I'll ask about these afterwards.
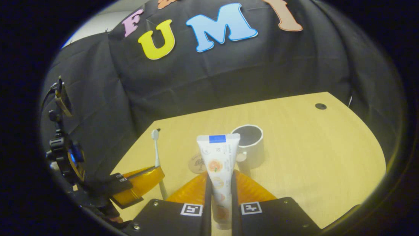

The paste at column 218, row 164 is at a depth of 0.122 metres.
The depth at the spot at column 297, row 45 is 0.393 metres.
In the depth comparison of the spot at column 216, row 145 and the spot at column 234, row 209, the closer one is the spot at column 234, row 209.
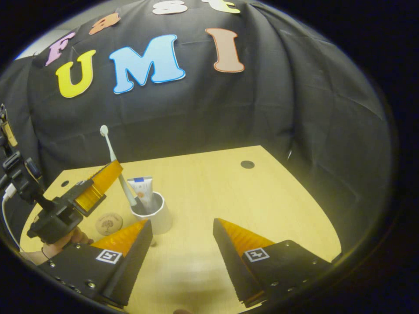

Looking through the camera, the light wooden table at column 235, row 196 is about 0.389 metres away.
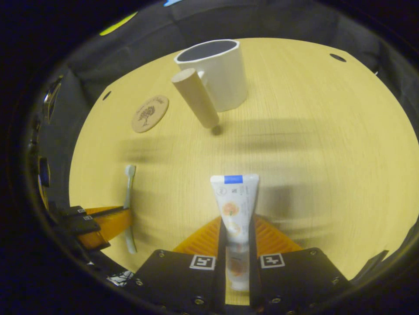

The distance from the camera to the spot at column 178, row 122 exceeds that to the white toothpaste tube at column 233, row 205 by 0.089 metres.
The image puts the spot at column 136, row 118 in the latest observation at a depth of 0.254 metres.
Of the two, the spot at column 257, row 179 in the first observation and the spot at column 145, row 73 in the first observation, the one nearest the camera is the spot at column 257, row 179 in the first observation.
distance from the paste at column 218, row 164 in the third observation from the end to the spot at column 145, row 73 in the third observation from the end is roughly 0.864 metres
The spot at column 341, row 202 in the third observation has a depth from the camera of 0.101 metres.
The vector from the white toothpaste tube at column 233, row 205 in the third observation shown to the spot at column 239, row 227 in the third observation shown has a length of 0.025 metres.
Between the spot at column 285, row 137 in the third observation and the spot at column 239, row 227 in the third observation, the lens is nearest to the spot at column 239, row 227 in the third observation.
